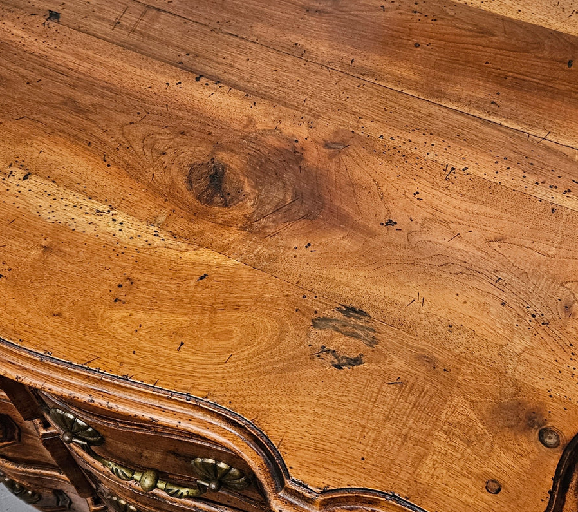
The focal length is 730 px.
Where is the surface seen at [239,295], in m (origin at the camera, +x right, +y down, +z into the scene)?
(-0.04, 0.03, 0.58)

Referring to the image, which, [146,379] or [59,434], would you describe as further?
[59,434]

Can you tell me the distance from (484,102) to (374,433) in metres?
0.35

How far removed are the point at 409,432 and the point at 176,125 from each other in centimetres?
36

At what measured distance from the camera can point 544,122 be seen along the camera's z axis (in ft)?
2.20

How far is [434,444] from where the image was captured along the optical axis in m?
0.50

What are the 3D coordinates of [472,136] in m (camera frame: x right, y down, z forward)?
(0.17, -0.11, 0.67)

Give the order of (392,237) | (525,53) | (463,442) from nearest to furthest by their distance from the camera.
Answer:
(463,442)
(392,237)
(525,53)

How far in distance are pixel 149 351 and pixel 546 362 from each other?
0.98ft

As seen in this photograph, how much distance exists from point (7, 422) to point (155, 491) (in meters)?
0.27

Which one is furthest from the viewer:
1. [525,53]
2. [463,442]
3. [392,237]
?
[525,53]

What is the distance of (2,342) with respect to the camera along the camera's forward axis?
58 centimetres

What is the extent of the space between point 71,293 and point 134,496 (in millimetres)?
317

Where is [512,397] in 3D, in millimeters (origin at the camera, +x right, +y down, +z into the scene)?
(161, 102, 512)

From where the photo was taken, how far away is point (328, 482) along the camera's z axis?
493 mm

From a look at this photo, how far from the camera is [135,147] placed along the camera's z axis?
2.22 ft

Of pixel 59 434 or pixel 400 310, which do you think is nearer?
pixel 400 310

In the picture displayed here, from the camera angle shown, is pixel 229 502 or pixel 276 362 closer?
pixel 276 362

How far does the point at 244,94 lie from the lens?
71 centimetres

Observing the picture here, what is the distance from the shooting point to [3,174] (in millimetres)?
666

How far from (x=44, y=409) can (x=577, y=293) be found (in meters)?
0.53

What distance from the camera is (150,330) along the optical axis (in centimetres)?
57

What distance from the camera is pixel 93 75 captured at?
73 centimetres
